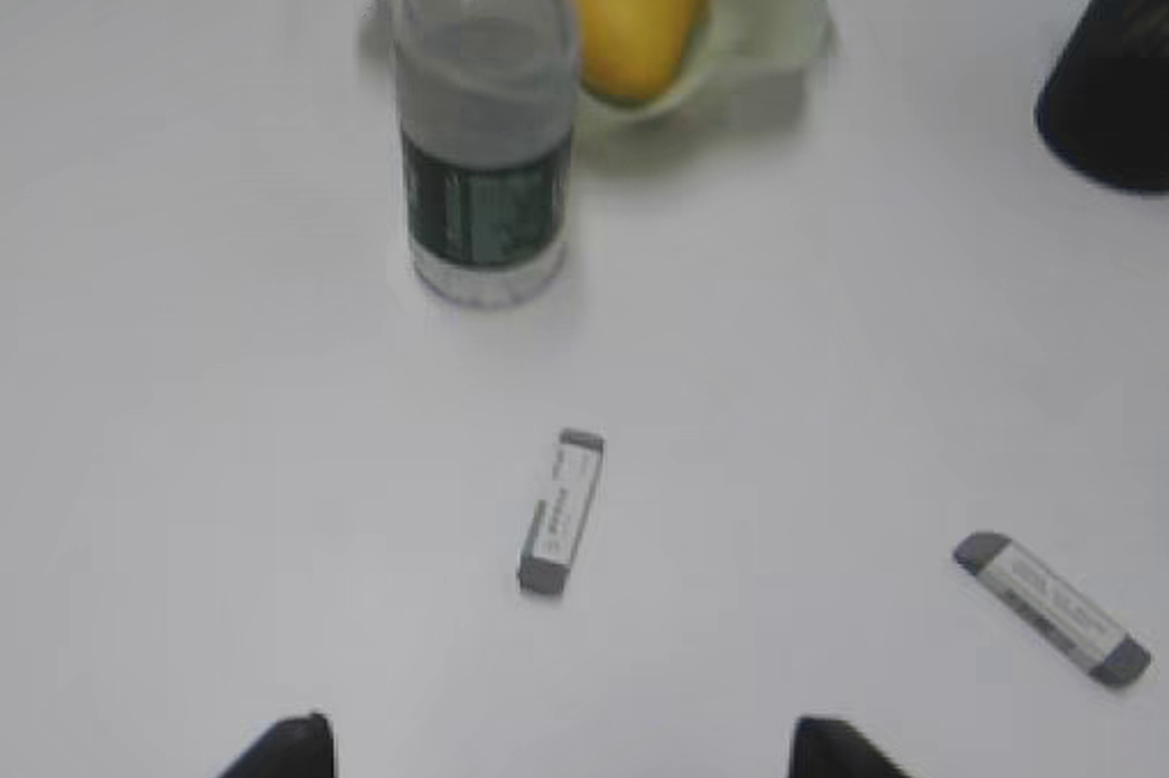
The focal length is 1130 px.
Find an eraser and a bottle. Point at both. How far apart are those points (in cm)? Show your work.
Eraser: at (1048, 604), depth ~ 36.3 cm
Bottle: at (484, 51), depth ~ 33.7 cm
Difference in the image plane ~ 24.3 cm
Depth difference = 36.3 - 33.7 = 2.6 cm
Total distance = sqrt(difference in the image plane**2 + depth difference**2) = sqrt(24.3**2 + 2.6**2) = 24.4 cm
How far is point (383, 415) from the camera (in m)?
0.401
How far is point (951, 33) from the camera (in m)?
0.520
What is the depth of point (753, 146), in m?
0.479
